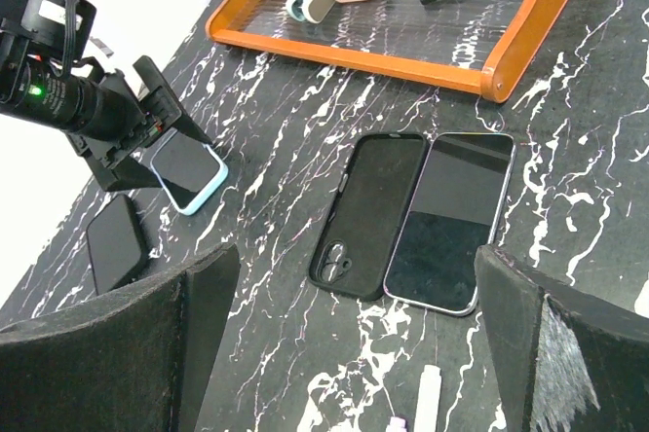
Prompt: sideways move needed to align with the phone case near (377, 184) (inches)?
Response: Probably 0.4 in right.

Prompt: How far does the TCP still need to travel forward to reach the level of the phone case near (377, 184) (inches)?
Response: Looks like 6.7 in.

